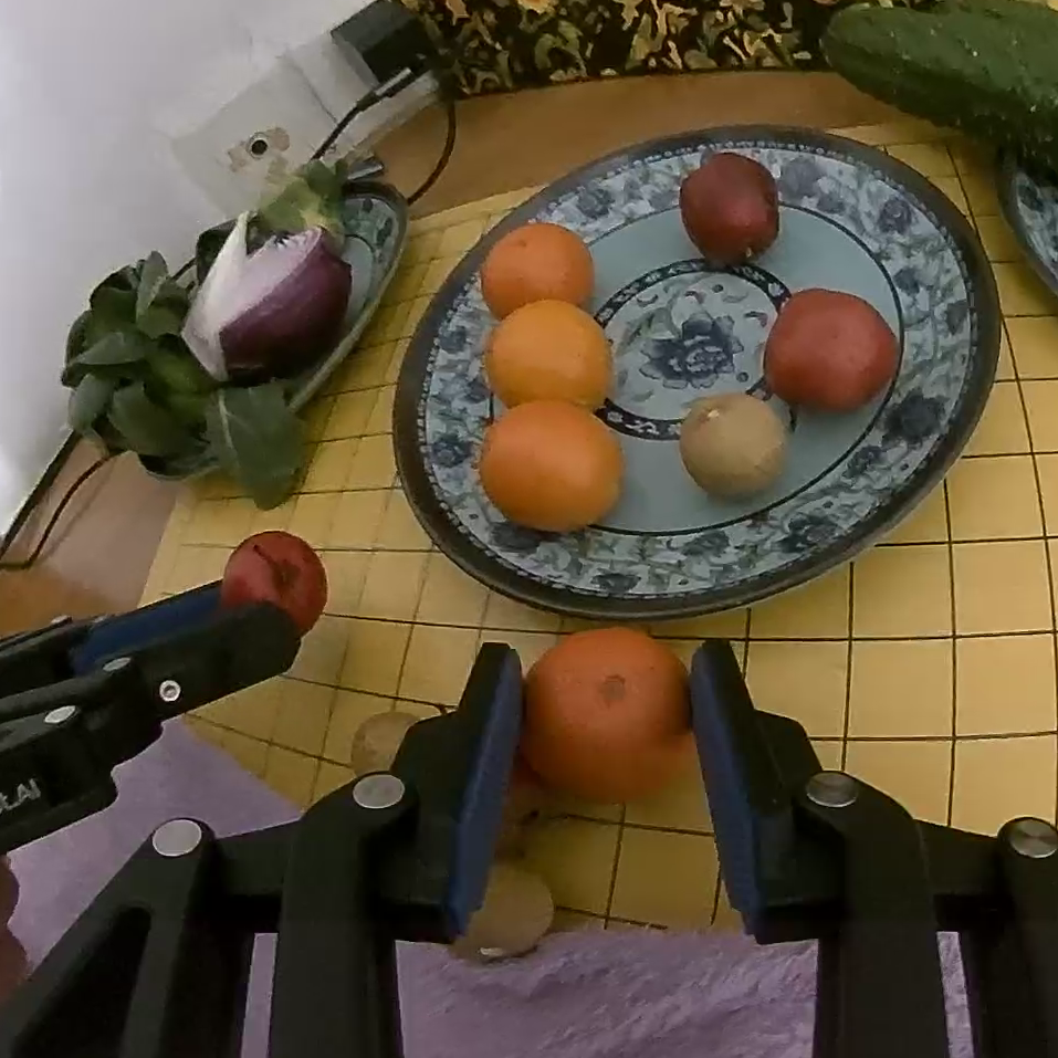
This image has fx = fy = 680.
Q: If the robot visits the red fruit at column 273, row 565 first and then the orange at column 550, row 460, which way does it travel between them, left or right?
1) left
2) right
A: 2
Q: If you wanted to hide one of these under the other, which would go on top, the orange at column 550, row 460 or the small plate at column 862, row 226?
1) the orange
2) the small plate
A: 2
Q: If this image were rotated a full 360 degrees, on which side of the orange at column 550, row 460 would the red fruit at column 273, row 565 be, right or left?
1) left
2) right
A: 1
